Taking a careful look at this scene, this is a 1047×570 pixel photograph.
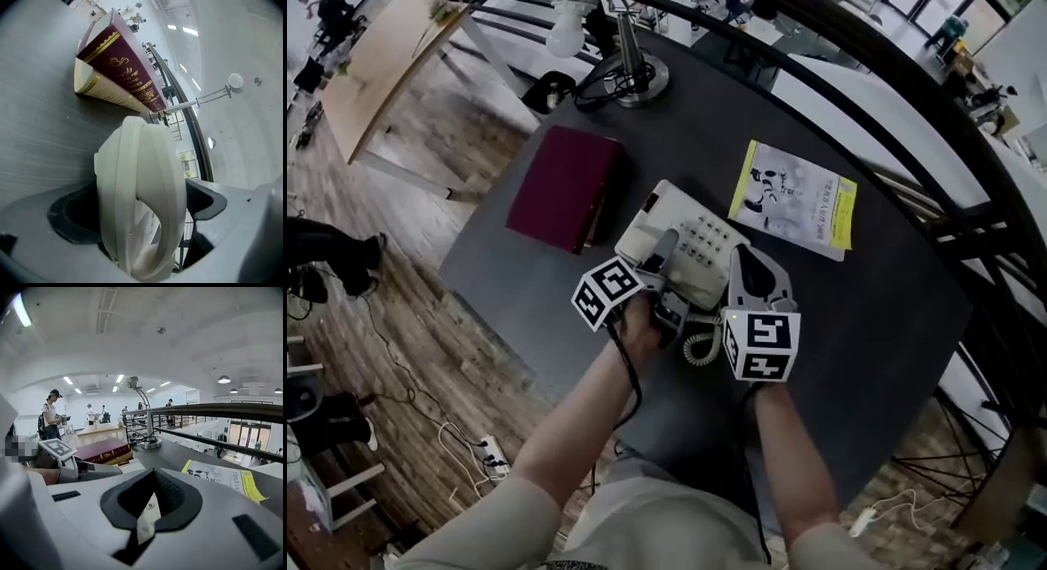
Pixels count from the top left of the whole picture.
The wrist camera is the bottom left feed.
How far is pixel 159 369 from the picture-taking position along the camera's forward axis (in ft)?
8.42

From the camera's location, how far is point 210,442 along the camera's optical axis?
0.40 m

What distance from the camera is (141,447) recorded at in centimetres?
54.9

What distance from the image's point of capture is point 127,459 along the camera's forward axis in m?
0.41

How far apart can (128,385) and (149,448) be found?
0.38 metres

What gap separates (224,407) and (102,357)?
9.358 ft

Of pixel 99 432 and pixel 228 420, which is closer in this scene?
pixel 99 432

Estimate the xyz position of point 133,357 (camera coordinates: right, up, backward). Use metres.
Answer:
(-0.305, 2.201, -2.143)

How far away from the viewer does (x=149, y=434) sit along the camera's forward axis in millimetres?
549

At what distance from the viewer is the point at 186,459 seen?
338 millimetres

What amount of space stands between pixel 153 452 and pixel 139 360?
290.9cm

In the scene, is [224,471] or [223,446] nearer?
[224,471]

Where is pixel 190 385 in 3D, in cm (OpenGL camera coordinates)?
(234.2, 213.5, -336.0)

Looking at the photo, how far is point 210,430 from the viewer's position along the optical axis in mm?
5737

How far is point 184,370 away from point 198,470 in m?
4.23

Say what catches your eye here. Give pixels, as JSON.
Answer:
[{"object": "keypad", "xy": [144, 519]}]

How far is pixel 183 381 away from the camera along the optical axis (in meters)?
3.14

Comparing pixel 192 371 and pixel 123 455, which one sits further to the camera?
pixel 192 371
